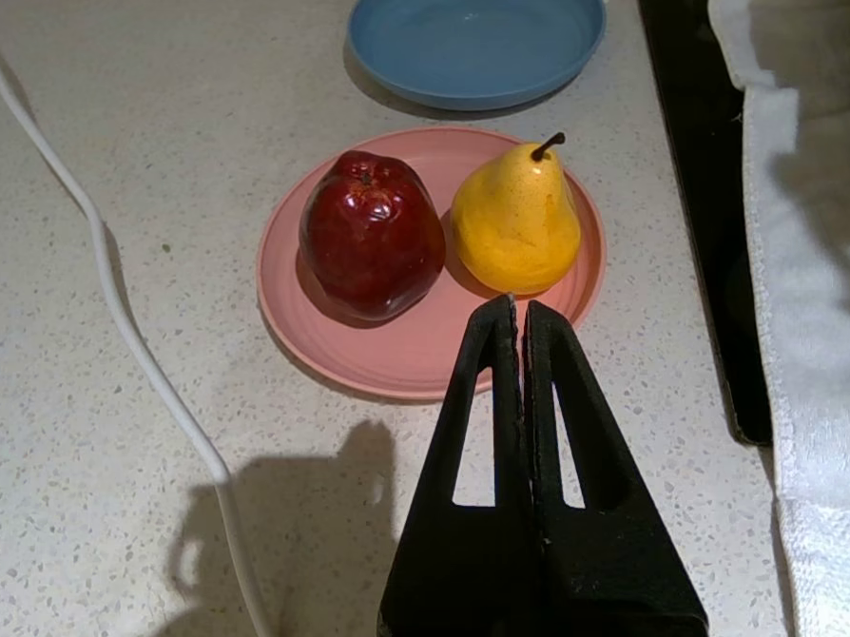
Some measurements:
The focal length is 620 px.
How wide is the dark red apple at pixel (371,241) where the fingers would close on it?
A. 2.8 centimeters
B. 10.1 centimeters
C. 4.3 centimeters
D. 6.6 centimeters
D
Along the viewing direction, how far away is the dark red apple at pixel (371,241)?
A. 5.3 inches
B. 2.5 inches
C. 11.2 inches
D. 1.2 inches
C
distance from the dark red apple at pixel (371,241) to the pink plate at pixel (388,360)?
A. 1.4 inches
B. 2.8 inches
B
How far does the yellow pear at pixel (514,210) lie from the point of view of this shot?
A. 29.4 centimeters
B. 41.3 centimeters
A
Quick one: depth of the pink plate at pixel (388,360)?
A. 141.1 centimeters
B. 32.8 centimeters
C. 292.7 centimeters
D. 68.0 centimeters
B
